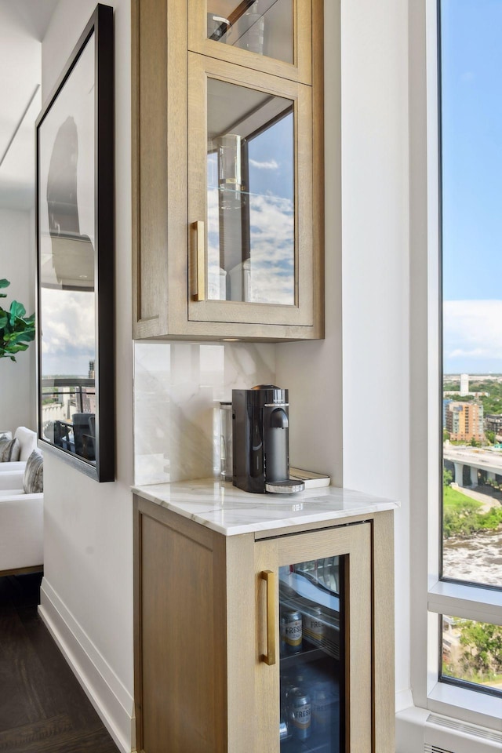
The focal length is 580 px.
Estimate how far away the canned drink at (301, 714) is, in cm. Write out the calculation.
Edges: (300, 690), (300, 740)
Actual size ≈ 12.5 cm
Apparent size = 740 − 690 = 50 px
Depth = focal length × actual size / apparent size = 580 × 12.5 / 50 = 145.0 cm
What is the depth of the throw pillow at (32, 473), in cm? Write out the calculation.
Edges: (34, 449), (34, 493)
Actual size ≈ 27.7 cm
Apparent size = 493 − 449 = 44 px
Depth = focal length × actual size / apparent size = 580 × 27.7 / 44 = 365.1 cm
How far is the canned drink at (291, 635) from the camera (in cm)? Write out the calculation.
Edges: (291, 611), (292, 653)
Actual size ≈ 10.4 cm
Apparent size = √((292 − 291)² + (653 − 611)²) = 42 px
Depth = focal length × actual size / apparent size = 580 × 10.4 / 42 = 143.6 cm
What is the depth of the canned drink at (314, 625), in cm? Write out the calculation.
Edges: (315, 607), (319, 643)
Actual size ≈ 9.3 cm
Apparent size = √((319 − 315)² + (643 − 607)²) = 36 px
Depth = focal length × actual size / apparent size = 580 × 9.3 / 36 = 149.8 cm
